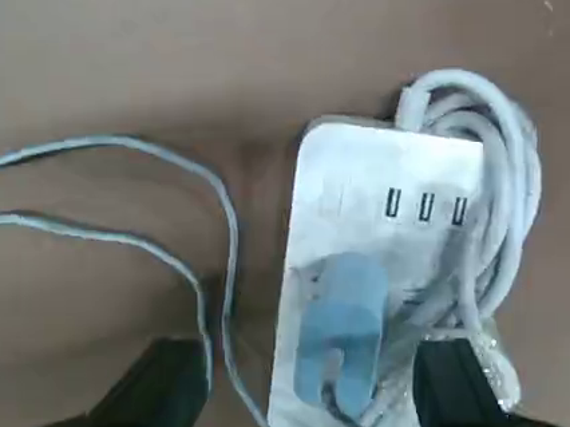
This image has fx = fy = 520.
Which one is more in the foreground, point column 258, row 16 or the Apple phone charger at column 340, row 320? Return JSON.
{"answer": "Apple phone charger at column 340, row 320"}
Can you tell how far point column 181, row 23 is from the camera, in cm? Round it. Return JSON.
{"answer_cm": 20}
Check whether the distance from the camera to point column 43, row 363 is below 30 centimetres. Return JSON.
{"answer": true}
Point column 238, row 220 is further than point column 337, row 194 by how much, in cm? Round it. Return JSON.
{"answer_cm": 3}
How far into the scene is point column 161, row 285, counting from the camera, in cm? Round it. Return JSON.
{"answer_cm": 24}
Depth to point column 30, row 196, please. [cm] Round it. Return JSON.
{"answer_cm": 22}
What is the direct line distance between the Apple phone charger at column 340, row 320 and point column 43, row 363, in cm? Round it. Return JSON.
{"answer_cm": 14}
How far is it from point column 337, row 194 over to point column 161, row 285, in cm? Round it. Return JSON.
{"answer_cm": 9}
